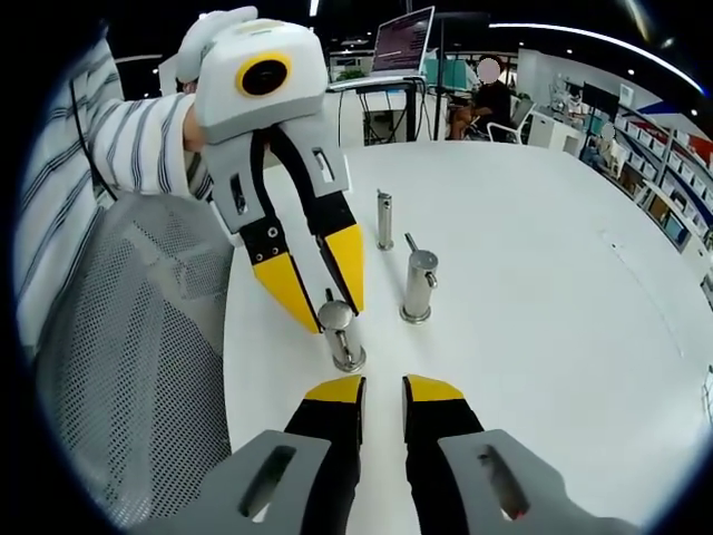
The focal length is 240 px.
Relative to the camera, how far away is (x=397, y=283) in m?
0.23

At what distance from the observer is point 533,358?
16.2 cm

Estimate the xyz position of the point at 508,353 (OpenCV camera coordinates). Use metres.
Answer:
(0.117, 0.069, 0.169)

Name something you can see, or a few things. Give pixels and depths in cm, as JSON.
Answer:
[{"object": "held pin", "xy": [340, 332], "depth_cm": 12.7}, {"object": "distant desk", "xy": [381, 83], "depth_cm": 45.1}]

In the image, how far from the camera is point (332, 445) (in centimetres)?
6.0

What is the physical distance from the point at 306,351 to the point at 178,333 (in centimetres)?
14.3

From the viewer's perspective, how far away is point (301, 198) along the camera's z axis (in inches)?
5.49

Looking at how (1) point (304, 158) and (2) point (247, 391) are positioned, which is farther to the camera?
(2) point (247, 391)

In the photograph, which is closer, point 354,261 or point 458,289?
point 354,261

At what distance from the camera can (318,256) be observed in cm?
25.9

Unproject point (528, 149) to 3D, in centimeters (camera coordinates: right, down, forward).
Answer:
(52.8, -41.2, 58.1)

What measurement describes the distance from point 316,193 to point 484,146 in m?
0.63

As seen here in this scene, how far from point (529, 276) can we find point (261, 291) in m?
0.29

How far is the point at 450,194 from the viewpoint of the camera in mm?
344

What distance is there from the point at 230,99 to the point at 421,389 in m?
0.17

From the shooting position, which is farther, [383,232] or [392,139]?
[392,139]

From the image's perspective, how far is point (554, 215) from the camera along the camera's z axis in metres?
0.31

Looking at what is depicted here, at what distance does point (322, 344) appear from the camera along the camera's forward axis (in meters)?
0.19
